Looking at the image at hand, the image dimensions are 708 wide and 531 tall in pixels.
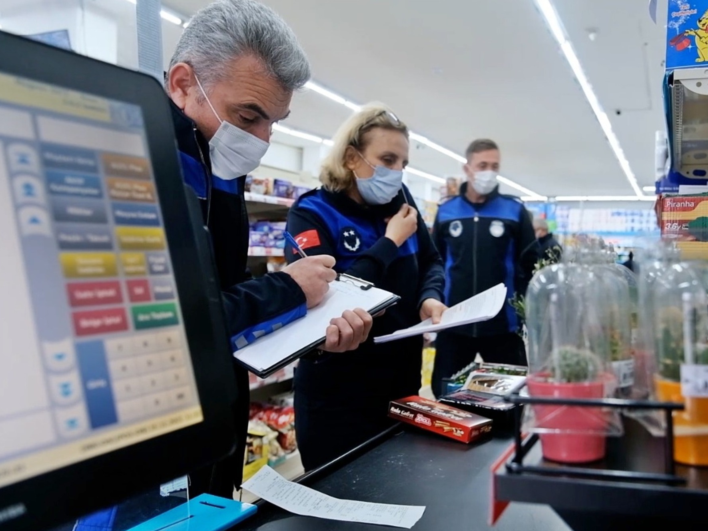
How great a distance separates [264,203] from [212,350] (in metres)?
3.38

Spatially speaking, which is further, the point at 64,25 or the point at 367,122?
the point at 367,122

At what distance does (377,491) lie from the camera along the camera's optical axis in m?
0.85

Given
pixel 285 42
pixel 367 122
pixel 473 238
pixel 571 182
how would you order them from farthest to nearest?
pixel 571 182 > pixel 473 238 > pixel 367 122 > pixel 285 42

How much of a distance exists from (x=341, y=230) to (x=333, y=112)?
795 centimetres

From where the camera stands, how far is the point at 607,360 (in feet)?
1.75

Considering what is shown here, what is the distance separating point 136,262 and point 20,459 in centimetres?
16

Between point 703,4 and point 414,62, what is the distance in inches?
233

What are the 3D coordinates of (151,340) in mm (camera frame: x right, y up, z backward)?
(-158, -58, -450)

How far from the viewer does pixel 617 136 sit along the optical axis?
1078cm

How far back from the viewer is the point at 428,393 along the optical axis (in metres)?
5.21

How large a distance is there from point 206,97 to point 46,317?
985 millimetres

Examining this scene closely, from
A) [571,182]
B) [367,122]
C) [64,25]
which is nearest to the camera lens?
[64,25]

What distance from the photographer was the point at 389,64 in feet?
22.3

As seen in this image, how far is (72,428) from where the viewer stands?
40cm

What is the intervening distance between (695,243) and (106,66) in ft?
2.19

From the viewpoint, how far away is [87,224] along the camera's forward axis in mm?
433

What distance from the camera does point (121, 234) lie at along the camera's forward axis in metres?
0.45

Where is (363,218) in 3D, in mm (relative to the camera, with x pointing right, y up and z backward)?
(31, 146, -1813)

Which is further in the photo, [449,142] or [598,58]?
[449,142]

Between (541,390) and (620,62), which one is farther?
(620,62)

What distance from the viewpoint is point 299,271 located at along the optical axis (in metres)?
1.18

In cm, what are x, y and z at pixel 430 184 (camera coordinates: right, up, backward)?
(235, 250, -1778)
